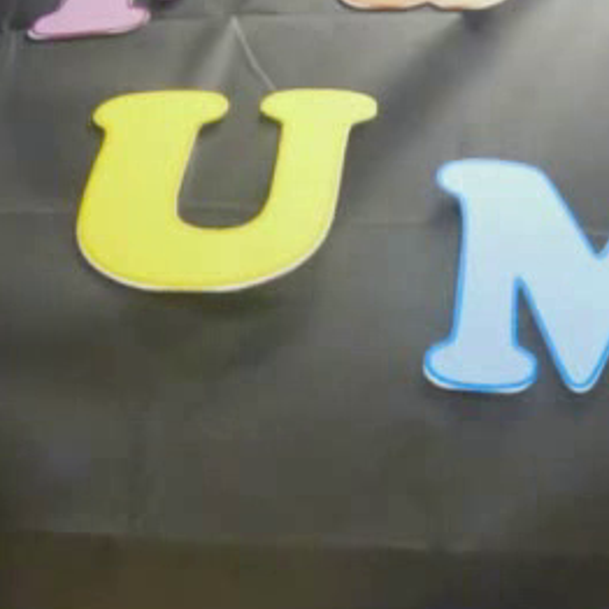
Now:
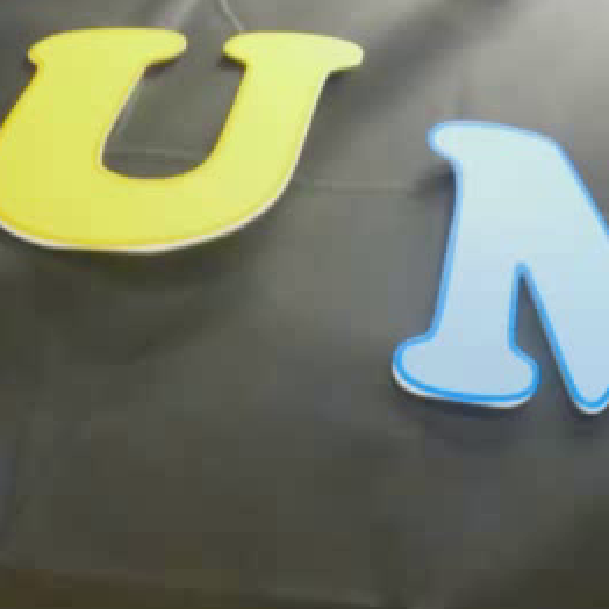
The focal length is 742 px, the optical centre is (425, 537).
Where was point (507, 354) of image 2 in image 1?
[512, 351]
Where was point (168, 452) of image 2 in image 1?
[259, 443]
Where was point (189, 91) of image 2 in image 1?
[238, 149]
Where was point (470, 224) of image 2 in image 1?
[476, 248]
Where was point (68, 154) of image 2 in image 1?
[148, 210]
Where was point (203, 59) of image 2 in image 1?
[244, 118]
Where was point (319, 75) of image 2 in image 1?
[344, 128]
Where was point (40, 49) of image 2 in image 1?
[103, 114]
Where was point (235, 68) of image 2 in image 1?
[273, 125]
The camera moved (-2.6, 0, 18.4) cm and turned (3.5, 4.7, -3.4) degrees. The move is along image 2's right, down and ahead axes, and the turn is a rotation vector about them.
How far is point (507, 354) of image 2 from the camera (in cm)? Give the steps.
Same point in image 1: (512, 351)
Lens distortion: too large to triangulate
Depth by eye ≈ 60.1 cm
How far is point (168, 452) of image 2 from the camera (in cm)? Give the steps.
Same point in image 1: (259, 443)
Lens distortion: too large to triangulate
Depth by eye ≈ 55.6 cm
